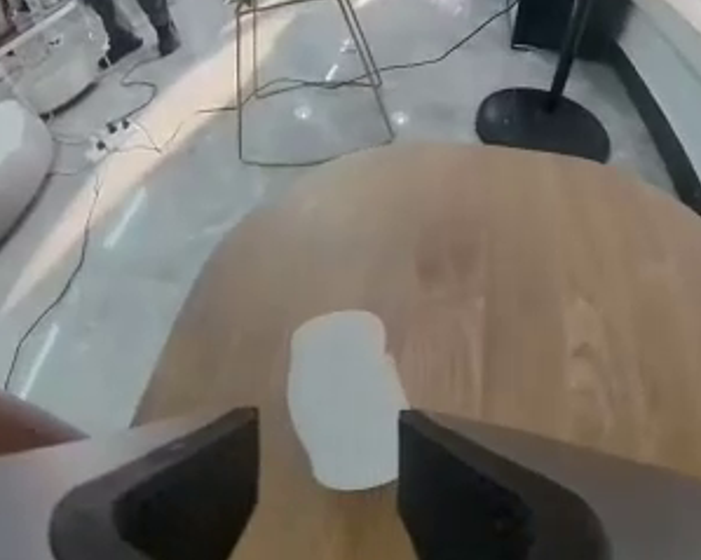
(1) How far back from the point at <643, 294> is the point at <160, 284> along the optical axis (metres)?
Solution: 0.602m.
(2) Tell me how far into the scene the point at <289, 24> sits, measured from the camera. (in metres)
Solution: 1.551m.
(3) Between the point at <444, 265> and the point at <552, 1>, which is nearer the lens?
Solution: The point at <444, 265>.
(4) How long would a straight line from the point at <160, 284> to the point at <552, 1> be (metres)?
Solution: 1.719m.
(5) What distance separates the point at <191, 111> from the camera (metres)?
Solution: 1.214m.
